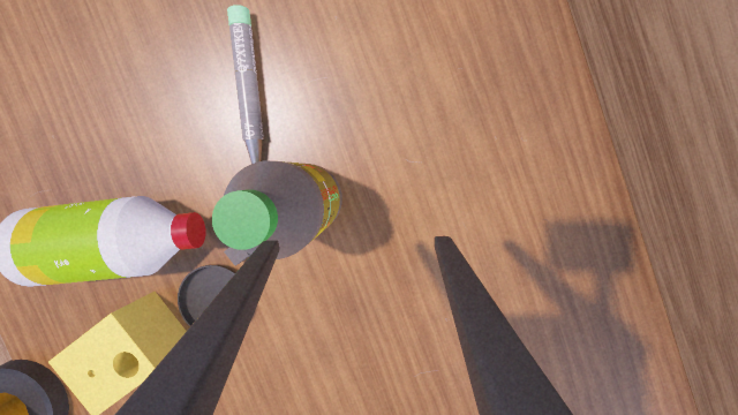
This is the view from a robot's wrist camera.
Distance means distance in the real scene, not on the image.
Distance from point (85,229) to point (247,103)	6 inches
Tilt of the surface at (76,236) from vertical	76 degrees
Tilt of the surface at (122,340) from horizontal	1 degree
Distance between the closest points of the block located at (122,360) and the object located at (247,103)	6 inches
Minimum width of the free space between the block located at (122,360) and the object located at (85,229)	1 inch
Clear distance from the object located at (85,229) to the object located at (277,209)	2 inches
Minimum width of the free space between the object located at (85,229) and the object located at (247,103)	2 inches
